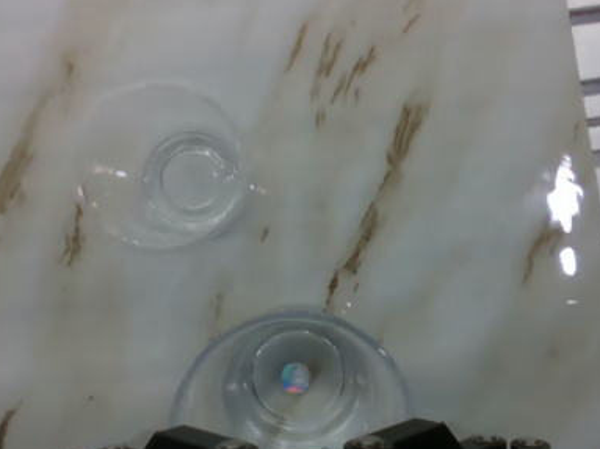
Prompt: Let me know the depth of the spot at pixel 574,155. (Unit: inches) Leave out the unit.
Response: 15.3

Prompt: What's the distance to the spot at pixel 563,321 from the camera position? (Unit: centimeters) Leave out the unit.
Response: 38.7

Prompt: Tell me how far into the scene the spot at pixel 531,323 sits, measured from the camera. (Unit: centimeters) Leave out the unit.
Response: 38.7

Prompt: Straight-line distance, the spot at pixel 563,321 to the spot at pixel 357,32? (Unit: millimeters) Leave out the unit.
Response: 196

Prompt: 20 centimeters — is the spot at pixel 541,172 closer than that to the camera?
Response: No.

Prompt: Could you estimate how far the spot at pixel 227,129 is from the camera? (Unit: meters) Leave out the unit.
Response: 0.391

